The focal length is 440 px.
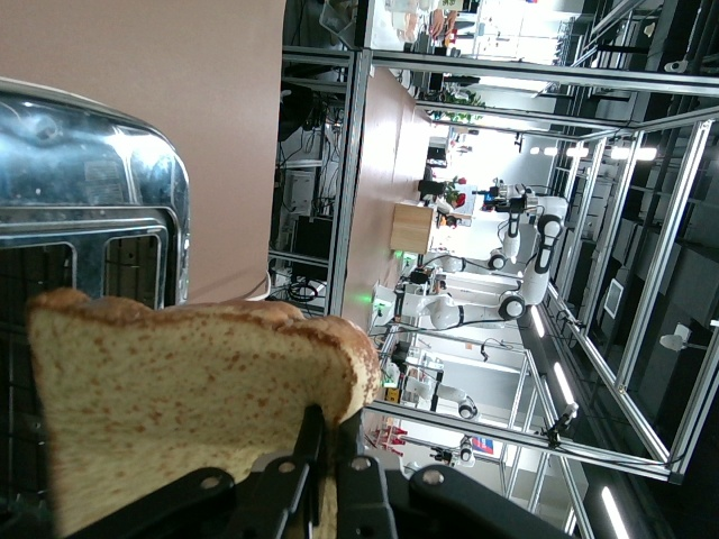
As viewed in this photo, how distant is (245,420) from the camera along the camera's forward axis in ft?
0.512

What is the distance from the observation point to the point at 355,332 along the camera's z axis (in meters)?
0.152

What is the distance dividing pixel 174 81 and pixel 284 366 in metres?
0.434

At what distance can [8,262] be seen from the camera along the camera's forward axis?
0.183 m

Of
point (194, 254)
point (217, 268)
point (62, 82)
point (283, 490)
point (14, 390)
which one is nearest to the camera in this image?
point (283, 490)

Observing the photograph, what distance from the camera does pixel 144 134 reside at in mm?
197

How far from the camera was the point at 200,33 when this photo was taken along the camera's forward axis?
0.490 meters

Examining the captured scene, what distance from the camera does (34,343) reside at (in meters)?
0.159

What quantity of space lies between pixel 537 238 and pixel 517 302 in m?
0.291

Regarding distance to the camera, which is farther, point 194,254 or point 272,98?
point 272,98

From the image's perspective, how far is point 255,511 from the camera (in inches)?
3.60

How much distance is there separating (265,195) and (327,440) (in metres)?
0.631

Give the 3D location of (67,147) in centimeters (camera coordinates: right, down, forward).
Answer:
(-10.9, -4.6, 15.9)

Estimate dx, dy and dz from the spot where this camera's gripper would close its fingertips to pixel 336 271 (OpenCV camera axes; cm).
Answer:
(-7.3, -6.0, 125.1)

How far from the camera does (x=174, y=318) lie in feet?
0.503

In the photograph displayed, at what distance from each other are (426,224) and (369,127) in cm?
91.7

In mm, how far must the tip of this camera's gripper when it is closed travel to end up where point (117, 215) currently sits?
131

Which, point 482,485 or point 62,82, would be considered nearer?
point 482,485

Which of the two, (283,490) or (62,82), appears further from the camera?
(62,82)

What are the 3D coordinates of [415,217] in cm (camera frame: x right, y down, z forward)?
(26.4, -27.0, 218.0)

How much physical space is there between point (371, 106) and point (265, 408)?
4.204 ft

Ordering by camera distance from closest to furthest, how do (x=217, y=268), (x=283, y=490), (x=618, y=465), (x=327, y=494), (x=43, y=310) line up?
(x=283, y=490)
(x=327, y=494)
(x=43, y=310)
(x=217, y=268)
(x=618, y=465)

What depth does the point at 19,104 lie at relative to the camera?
143mm

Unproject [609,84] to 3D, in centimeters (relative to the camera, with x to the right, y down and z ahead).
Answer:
(67.5, -51.0, 117.6)

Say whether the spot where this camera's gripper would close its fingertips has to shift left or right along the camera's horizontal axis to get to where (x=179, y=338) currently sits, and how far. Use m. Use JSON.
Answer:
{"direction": "left", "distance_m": 0.054}

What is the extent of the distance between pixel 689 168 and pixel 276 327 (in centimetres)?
182.6

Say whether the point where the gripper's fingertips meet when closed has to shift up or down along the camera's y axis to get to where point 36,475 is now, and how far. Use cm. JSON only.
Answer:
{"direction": "down", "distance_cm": 4.3}
